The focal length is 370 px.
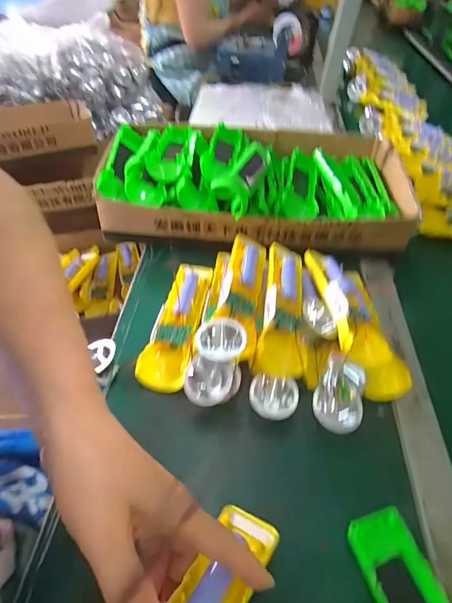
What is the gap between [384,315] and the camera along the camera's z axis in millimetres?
450

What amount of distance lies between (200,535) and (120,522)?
0.050m

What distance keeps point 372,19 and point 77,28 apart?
62.13 inches

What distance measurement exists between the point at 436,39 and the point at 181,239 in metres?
1.873

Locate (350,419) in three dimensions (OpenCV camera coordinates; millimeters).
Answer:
(110, 103, 328)

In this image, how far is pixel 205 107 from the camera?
3.422ft

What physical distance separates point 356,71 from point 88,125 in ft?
2.726

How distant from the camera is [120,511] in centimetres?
19.8

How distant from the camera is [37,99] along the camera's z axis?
90.5 centimetres

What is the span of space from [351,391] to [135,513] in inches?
7.87

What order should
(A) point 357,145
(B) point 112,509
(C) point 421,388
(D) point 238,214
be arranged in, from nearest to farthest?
(B) point 112,509, (C) point 421,388, (D) point 238,214, (A) point 357,145

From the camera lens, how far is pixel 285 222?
46.0 centimetres

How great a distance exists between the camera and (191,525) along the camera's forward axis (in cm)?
21.6

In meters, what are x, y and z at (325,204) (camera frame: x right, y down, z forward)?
(0.152, -0.148, 0.554)

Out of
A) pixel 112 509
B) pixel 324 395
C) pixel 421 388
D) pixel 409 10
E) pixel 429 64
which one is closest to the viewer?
pixel 112 509

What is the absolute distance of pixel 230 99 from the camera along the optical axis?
0.999 metres

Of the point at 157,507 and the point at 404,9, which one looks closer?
the point at 157,507

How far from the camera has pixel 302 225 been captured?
45.4cm

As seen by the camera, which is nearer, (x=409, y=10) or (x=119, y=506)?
(x=119, y=506)

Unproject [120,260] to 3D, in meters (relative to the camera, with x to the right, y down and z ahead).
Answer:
(-0.206, -0.080, 0.723)

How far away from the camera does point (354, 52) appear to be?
1213 mm

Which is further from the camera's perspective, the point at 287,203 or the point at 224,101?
the point at 224,101

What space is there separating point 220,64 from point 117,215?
0.738 metres
